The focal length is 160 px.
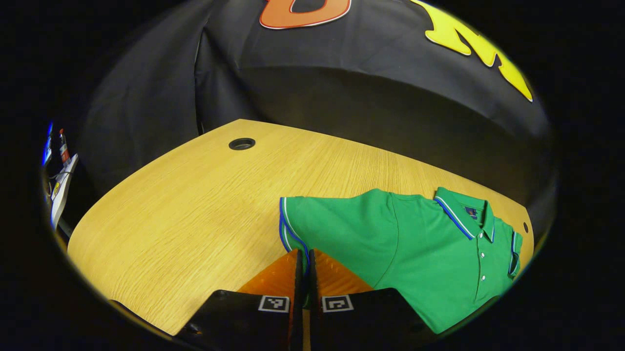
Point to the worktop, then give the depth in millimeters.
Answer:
(195, 204), 151 millimeters

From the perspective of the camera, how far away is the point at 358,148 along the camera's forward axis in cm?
28.9

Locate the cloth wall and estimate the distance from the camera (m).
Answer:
[371,112], 0.277 m

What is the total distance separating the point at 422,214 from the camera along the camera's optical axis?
0.163 metres

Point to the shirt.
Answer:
(405, 243)

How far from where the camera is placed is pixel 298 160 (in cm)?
23.7

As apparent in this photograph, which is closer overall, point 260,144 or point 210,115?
point 260,144

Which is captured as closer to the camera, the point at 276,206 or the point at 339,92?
the point at 276,206

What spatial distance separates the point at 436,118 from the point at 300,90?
30.4cm

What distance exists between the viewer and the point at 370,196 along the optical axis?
0.182 meters

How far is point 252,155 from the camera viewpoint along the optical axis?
237 millimetres

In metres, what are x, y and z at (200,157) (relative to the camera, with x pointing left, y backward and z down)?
(0.197, -0.225, -0.043)

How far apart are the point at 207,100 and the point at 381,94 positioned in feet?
1.722

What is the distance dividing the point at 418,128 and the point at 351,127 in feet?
0.488

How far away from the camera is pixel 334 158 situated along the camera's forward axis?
0.252 meters

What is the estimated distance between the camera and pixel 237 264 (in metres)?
0.109

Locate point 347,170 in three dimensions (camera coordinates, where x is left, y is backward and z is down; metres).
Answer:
(-0.054, -0.227, -0.013)

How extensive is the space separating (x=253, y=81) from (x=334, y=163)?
0.338 metres

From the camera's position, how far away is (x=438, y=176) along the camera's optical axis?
24.4cm

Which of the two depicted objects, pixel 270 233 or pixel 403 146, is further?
pixel 403 146
